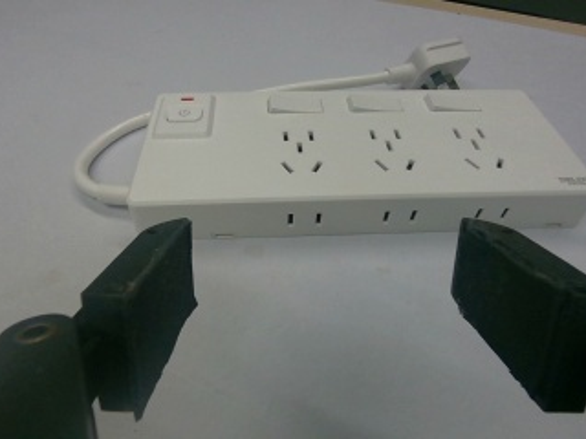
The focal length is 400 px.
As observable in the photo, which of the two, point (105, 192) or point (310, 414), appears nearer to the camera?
point (310, 414)

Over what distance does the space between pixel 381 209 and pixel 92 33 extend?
0.967 feet

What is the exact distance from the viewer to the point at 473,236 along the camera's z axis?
0.091 m

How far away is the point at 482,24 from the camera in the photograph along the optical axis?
351 mm

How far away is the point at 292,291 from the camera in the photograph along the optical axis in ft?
0.539

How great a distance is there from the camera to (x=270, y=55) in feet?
0.993

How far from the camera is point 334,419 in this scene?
132 mm

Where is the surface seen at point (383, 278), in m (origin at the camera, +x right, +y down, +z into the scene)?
(0.038, 0.025, 0.170)

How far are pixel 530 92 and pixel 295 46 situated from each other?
0.174 metres

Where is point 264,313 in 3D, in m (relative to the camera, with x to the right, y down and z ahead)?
(-0.011, 0.037, 0.158)

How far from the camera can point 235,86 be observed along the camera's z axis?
0.891ft

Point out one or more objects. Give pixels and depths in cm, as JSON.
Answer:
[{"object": "power button", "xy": [184, 116], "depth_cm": 20.1}, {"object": "white plastic power strip", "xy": [358, 165], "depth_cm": 18.1}, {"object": "white moulded plug", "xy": [438, 59], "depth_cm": 24.2}]

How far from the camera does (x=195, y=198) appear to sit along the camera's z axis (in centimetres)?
16.6

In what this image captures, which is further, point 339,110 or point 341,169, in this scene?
point 339,110

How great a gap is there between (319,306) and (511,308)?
0.291 ft

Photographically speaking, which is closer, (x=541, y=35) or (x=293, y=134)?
(x=293, y=134)

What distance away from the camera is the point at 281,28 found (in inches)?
13.24

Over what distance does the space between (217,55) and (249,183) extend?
0.174 m
